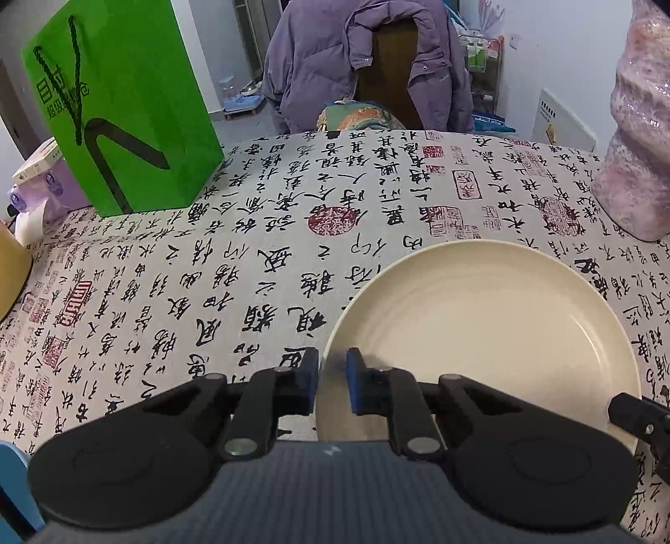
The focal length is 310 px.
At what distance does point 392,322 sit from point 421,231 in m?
0.10

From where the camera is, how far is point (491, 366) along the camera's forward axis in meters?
0.17

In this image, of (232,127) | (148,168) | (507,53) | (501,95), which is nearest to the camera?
(148,168)

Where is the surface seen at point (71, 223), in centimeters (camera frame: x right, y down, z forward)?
(-41.0, -8.6, 35.6)

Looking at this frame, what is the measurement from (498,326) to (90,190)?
1.527 ft

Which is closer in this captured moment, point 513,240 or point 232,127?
point 513,240

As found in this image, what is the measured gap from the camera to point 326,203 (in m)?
0.28

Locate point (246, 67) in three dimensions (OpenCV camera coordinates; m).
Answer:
(-0.902, -2.182, 2.614)

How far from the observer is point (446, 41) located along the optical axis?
624mm

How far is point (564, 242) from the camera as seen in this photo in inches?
8.72

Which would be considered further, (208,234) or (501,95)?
(501,95)

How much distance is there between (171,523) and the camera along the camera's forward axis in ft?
0.11

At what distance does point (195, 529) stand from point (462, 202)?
0.29 meters

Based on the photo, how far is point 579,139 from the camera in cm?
69.3

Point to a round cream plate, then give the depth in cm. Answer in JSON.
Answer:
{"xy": [482, 335], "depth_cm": 17.9}

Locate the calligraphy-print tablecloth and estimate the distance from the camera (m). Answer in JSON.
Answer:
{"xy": [251, 260], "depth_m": 0.252}

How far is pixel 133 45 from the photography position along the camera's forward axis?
18.0cm

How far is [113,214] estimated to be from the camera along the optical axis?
0.34 m

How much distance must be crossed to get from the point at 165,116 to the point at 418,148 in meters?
0.28
